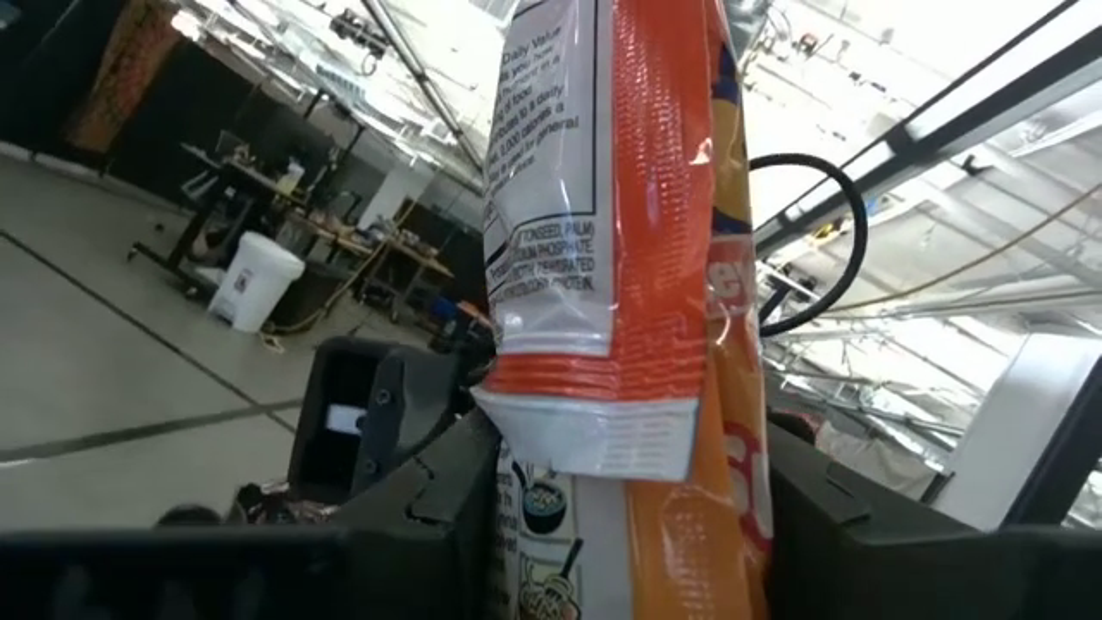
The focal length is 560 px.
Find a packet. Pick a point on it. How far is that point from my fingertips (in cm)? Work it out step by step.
Where the fingertips would meet: at (607, 413), depth: about 11.0 cm
Packet: at (622, 393), depth: about 7.0 cm
Forward = object depth - fingertip depth = 7.0 - 11.0 = -4.0 cm
Right of the fingertips: about -0.2 cm
Down from the fingertips: about -0.9 cm
Total distance = sqrt(forward^2 + right^2 + down^2) = sqrt((-4.0)^2 + (-0.2)^2 + (-0.9)^2) = 4.1 cm
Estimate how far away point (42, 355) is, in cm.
225.4
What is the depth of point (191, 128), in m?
4.50
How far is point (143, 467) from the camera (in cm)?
199.3
